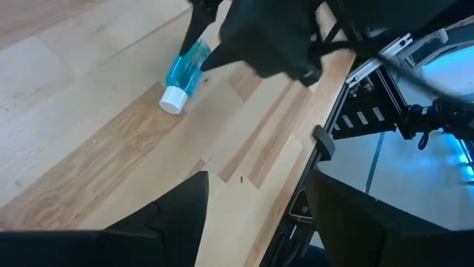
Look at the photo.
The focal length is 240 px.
With the gripper as reference, the small blue bottle sits to the left.
Seen from the wrist camera, the small blue bottle sits off the gripper axis vertically, at 3 cm up.
To face the white cap head-on, the hand should translate 7 cm left and 1 cm up.
Along the tool axis, the white cap sits beyond the tool tip by 14 cm.
From where the picture was taken, the small blue bottle is about 25 cm away.
